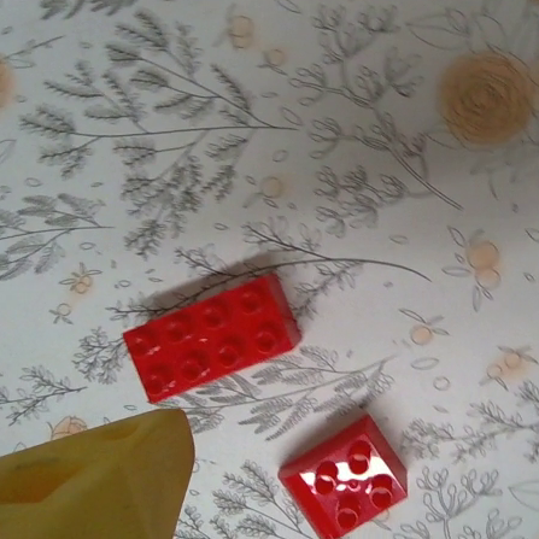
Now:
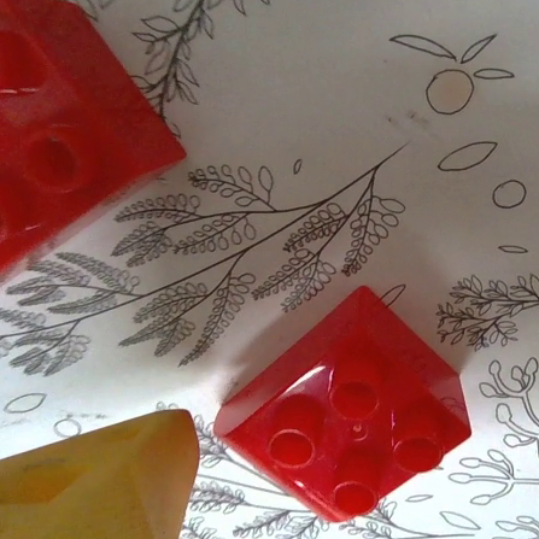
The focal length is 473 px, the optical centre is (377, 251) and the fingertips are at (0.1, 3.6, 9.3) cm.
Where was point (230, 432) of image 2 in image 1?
[289, 477]
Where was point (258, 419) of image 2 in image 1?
[308, 470]
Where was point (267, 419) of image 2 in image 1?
[312, 470]
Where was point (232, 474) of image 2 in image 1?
[272, 512]
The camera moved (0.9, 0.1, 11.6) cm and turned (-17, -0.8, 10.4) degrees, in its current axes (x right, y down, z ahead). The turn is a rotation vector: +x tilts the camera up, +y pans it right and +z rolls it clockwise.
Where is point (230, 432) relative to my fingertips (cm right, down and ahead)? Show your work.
Match in image 1: (289, 477)
Lens distortion: small
Corrected for the turn = (289, 477) rotated by (17, 0.8, -10.4) degrees = (330, 332)
Parallax in x = 330 - 230 = 100 px
Pixels from centre = 330 - 377 = -47 px
Depth = (focal length * move right - pixels from centre * move ahead) / parallax = (473 * 0.9 - (-47) * 11.6) / 100 = (425.7 - (-545.2)) / 100 = 970.9 / 100 = 9.7 cm
Right of the camera = (x - centre x) * depth / focal length = (230 - 377) * 9.7 / 473 = -3.0 cm
Down from the camera = (y - centre y) * depth / focal length = (432 - 251) * 9.7 / 473 = 3.7 cm
From the fingertips = (right, down, depth) - fingertips = (-3.0, 3.7, 9.7) - (0.1, 3.6, 9.3) = (-3.1, 0.1, 0.4) cm
If I closed now, would that point be between the fingertips? maybe
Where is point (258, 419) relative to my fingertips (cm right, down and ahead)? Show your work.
Match in image 1: (308, 470)
Lens distortion: small
Corrected for the turn = (308, 470) rotated by (17, 0.8, -10.4) degrees = (345, 324)
Parallax in y = 324 - 419 = -95 px
Pixels from centre = 324 - 251 = 73 px
Depth = (focal length * move down - pixels from centre * move ahead) / parallax = (473 * 0.1 - 73 * 11.6) / (-95) = (47.3 - 846.8) / (-95) = -799.5 / (-95) = 8.4 cm
Right of the camera = (x - centre x) * depth / focal length = (258 - 377) * 8.4 / 473 = -2.1 cm
Down from the camera = (y - centre y) * depth / focal length = (419 - 251) * 8.4 / 473 = 3.0 cm
From the fingertips = (right, down, depth) - fingertips = (-2.1, 3.0, 8.4) - (0.1, 3.6, 9.3) = (-2.2, -0.6, -0.9) cm
If I closed now, would that point be between the fingertips? maybe
